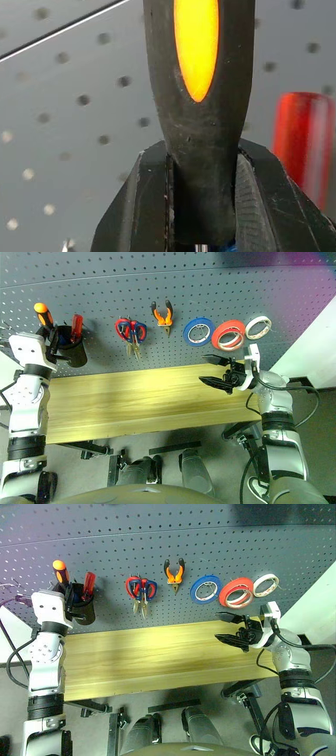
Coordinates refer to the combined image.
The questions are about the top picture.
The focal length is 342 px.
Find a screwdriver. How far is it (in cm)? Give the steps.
Location: (200, 41)
Edge pixels: (150, 78), (251, 78)
Apparent size = 251 - 150 = 101 px
True size: about 2.3 cm
Distance = focal length * true size / apparent size = 342 * 2.3 / 101 = 7.8 cm
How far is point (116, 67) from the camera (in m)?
0.20
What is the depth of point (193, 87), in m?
0.07
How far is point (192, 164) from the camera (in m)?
0.08
